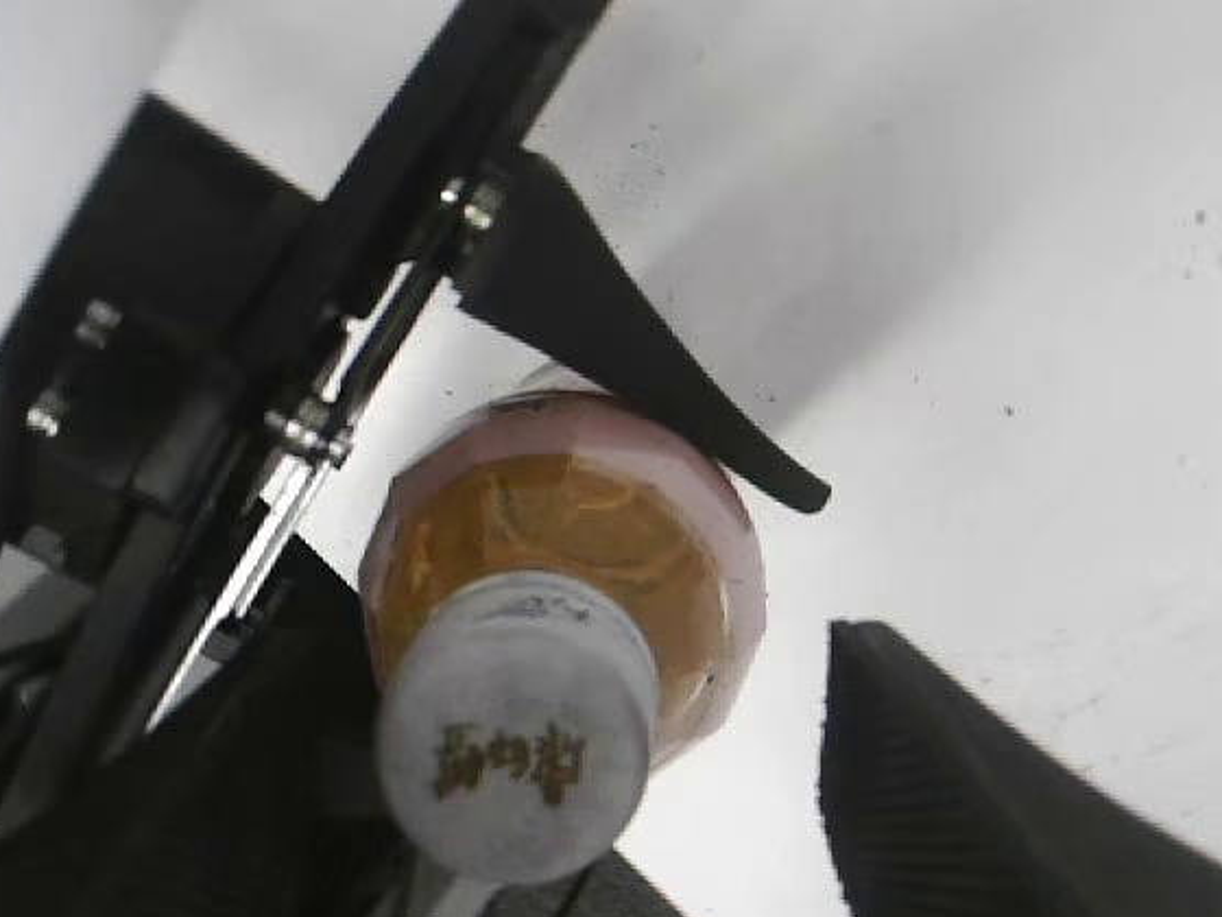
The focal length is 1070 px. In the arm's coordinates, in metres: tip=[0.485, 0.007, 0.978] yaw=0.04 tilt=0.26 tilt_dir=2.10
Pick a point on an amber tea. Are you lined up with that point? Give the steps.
Amber tea: at (579, 527)
Spot straight below the gripper: (573, 707)
Gap right in the picture ~ -0.002 m
Gap up in the picture ~ 0.015 m
Picture right, in the arm's axes = (cos(yaw), sin(yaw)) = (cos(0.04), sin(0.04)) = (0.999, 0.040)
Picture up, in the arm's axes = (-sin(yaw), cos(yaw)) = (-0.040, 0.999)
Move = gap right * picture right + gap up * picture up = -0.002 * (0.999, 0.040) + 0.015 * (-0.040, 0.999) = (-0.003, 0.015) m
New position = tip + move = (0.485, 0.007) + (-0.003, 0.015) = (0.482, 0.022) m
Distance to move = sqrt((-0.003)**2 + 0.015**2) = 0.015 m
Lined up (within 0.02 m)? 0.015 < 0.02, so yes
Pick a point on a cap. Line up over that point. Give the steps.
Cap: at (518, 754)
Spot straight below the gripper: (573, 707)
Gap right in the picture ~ -0.005 m
Gap up in the picture ~ 0.000 m
Picture right, in the arm's axes = (cos(yaw), sin(yaw)) = (cos(0.04), sin(0.04)) = (0.999, 0.040)
Picture up, in the arm's axes = (-sin(yaw), cos(yaw)) = (-0.040, 0.999)
Move = gap right * picture right + gap up * picture up = -0.005 * (0.999, 0.040) + 0.000 * (-0.040, 0.999) = (-0.005, 0.000) m
New position = tip + move = (0.485, 0.007) + (-0.005, 0.000) = (0.480, 0.007) m
Distance to move = sqrt((-0.005)**2 + 0.000**2) = 0.005 m
Lined up before the move (within 0.02 m)? 0.005 < 0.02, so yes
